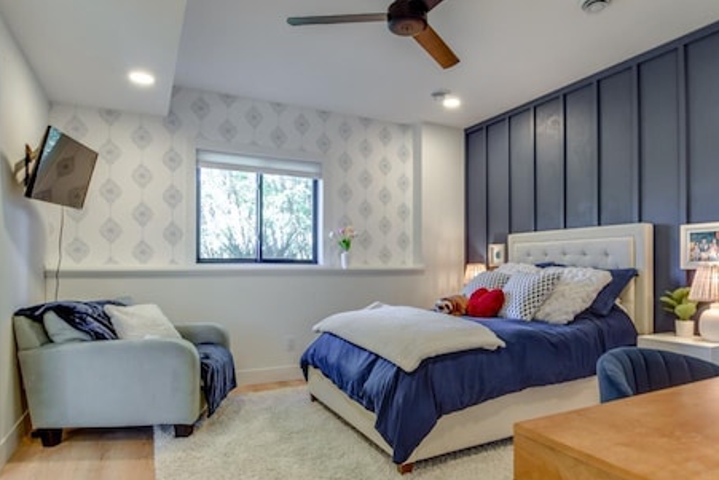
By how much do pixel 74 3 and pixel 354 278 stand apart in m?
2.98

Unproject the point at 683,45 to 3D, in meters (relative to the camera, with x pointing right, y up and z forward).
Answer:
(2.22, 1.32, 3.07)

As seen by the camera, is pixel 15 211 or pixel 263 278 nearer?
pixel 15 211

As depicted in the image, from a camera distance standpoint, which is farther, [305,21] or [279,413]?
[279,413]

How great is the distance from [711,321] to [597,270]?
2.53 feet

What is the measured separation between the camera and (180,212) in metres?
4.01

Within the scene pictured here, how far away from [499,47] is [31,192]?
310 centimetres

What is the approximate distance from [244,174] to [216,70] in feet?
3.18

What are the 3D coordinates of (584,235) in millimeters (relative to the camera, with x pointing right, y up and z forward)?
(1859, 33, 3651)

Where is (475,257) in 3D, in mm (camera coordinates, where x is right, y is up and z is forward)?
(1294, -203, 4930)

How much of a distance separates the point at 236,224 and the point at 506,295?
2509 millimetres

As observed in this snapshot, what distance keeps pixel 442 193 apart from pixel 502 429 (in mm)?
2974

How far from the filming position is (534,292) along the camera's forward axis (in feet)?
10.3

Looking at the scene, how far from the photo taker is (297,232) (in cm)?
453

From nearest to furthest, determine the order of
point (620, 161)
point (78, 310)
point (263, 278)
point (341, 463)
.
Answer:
point (341, 463)
point (78, 310)
point (620, 161)
point (263, 278)

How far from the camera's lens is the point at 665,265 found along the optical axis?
10.3 feet

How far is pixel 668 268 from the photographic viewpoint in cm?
312

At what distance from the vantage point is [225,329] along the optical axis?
3.62 metres

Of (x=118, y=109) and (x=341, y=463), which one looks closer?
(x=341, y=463)

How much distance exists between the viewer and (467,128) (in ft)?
16.8

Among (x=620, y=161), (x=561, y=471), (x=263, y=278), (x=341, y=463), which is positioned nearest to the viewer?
(x=561, y=471)

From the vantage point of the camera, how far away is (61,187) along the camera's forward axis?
290 centimetres

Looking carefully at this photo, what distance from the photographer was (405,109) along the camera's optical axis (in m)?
4.51
